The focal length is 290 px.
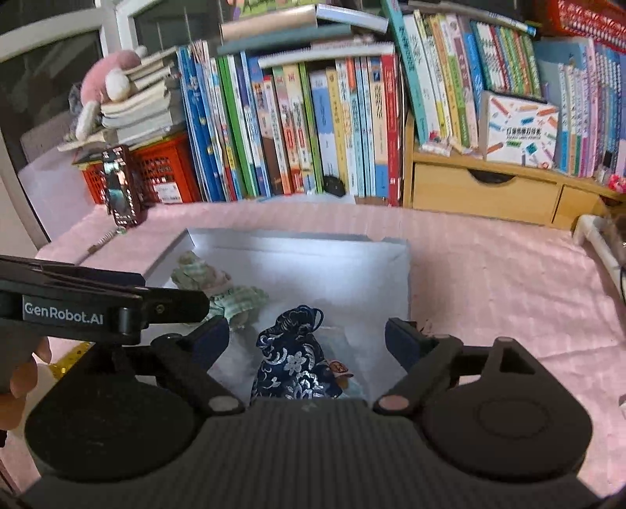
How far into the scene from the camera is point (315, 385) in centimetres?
18.3

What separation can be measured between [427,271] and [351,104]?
26.7 centimetres

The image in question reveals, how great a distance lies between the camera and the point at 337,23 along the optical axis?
32.3 centimetres

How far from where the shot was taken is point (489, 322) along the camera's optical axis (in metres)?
0.247

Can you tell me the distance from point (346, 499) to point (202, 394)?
0.041m

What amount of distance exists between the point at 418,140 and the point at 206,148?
1.174ft

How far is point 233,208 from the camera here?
495 millimetres

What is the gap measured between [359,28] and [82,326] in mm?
440

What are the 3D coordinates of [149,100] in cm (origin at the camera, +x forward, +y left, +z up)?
(40.2, 27.9, 26.0)

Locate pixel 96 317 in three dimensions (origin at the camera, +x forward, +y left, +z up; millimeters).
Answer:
(88, 82, -26)

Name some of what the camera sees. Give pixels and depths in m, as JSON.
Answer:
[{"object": "dark blue patterned pouch", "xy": [292, 360], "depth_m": 0.203}]

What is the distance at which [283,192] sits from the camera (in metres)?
0.521

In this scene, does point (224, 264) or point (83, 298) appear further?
point (224, 264)

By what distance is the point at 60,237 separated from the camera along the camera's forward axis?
1.732 ft

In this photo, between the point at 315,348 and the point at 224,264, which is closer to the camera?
the point at 315,348

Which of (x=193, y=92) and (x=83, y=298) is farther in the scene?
(x=193, y=92)

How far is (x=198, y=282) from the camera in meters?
0.236

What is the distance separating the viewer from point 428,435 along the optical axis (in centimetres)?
4.7
